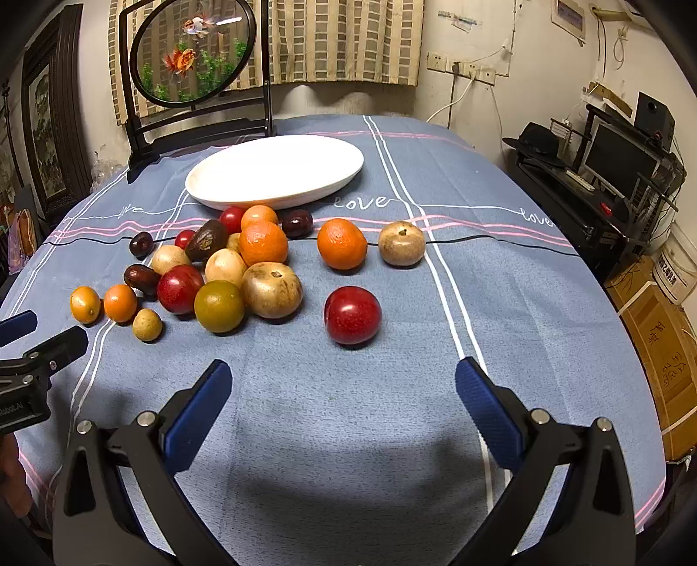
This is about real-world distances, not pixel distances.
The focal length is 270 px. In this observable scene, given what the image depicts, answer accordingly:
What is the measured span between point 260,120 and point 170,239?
1.179 ft

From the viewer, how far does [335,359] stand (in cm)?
16.9

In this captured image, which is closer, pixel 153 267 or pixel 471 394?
pixel 471 394

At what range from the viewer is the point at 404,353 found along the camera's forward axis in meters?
0.173

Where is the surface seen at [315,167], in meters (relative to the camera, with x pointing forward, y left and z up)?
(0.373, 0.045, 0.175)

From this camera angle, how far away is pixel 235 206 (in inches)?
10.12

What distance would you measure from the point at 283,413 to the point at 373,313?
82mm

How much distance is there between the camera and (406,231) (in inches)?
9.04

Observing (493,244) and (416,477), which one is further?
(493,244)

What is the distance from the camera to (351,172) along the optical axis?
29.9cm

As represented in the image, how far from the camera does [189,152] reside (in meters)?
0.486

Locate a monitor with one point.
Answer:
[618, 160]

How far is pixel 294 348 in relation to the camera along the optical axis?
0.174 metres

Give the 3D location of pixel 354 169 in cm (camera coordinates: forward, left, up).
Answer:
(30.7, -1.2, 14.1)

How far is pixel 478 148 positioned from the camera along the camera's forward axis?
1.071 meters

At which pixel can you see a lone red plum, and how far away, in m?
(353,315), 0.160 m

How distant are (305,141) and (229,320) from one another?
1.202 ft

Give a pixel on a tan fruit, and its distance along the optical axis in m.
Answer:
(401, 243), 0.217 m

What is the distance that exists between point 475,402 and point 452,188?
0.316m

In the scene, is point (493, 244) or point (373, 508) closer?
point (373, 508)
